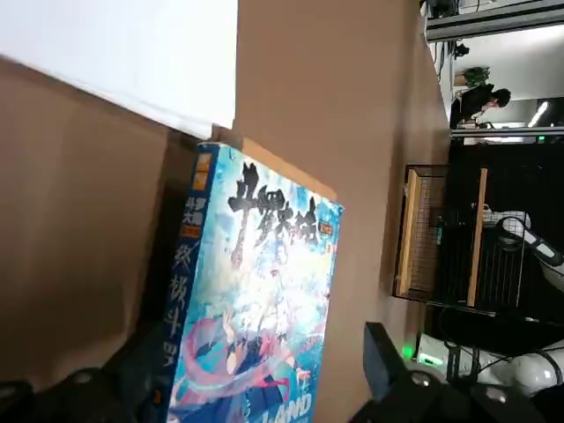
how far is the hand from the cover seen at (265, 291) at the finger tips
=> About 0.040 meters.
